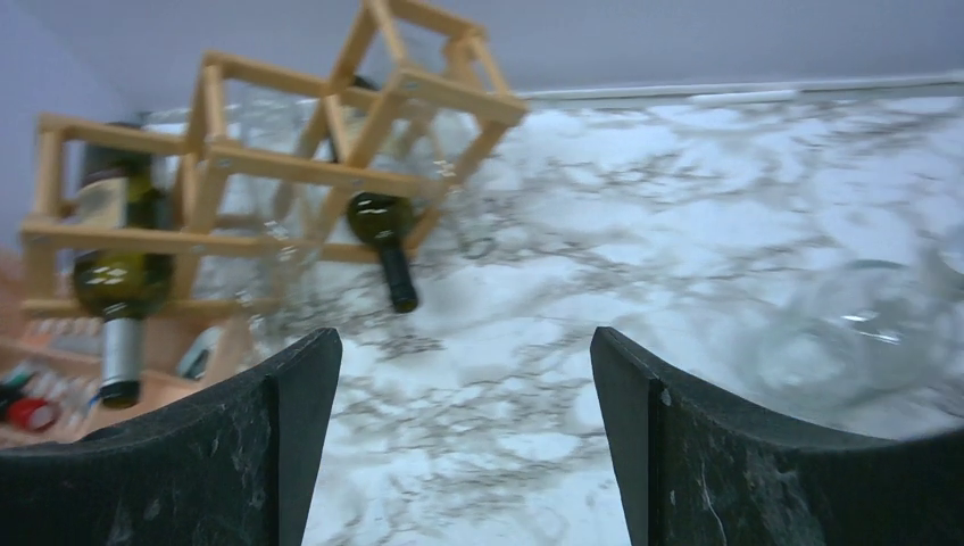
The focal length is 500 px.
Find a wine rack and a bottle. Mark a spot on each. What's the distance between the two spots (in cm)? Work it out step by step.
Wine rack: pixel (416, 91), depth: about 37.4 cm
Bottle: pixel (122, 279), depth: about 41.3 cm
Gap across the image: about 29.2 cm
Depth gap = 41.3 - 37.4 = 3.9 cm
Distance = sqrt(gap across the image^2 + depth gap^2) = sqrt(29.2^2 + 3.9^2) = 29.5 cm
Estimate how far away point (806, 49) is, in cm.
55.5
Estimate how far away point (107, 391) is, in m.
0.37
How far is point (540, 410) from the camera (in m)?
0.47
